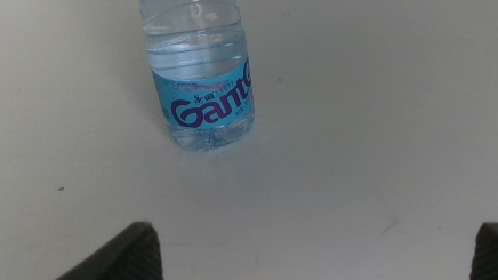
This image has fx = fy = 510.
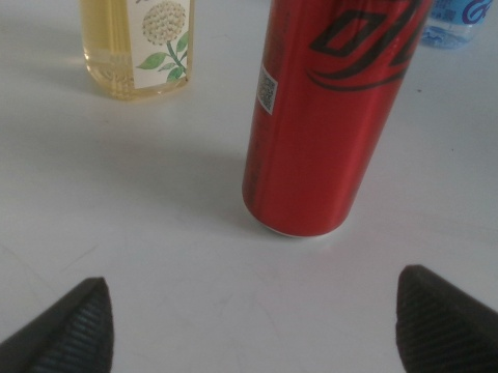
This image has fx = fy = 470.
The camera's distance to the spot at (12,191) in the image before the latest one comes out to 35.7 cm.
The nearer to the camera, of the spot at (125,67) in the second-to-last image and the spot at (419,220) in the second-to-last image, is the spot at (419,220) in the second-to-last image.
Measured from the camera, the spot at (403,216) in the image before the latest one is 30.0 cm away.
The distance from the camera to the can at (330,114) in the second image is 18.3 cm.
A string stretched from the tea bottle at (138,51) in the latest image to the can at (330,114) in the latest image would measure 15.3 cm.
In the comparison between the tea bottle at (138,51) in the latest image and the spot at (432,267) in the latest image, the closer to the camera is the spot at (432,267) in the latest image.
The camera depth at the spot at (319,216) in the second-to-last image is 30.8 cm.
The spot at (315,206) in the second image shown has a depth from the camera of 21.8 cm.
